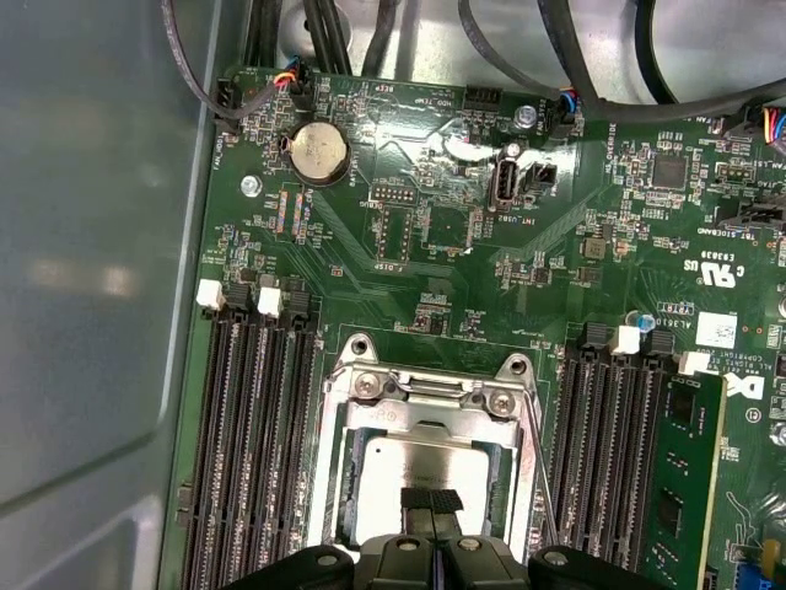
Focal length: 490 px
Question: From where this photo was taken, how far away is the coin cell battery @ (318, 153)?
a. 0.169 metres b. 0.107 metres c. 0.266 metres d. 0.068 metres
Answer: a.

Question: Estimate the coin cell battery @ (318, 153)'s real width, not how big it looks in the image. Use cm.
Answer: 2.1 centimetres

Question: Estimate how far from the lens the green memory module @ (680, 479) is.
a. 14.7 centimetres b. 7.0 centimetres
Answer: a.

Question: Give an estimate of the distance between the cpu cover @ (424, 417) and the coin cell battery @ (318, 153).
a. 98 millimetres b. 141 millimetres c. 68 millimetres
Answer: a.

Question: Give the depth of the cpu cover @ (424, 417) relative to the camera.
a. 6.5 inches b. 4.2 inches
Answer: a.

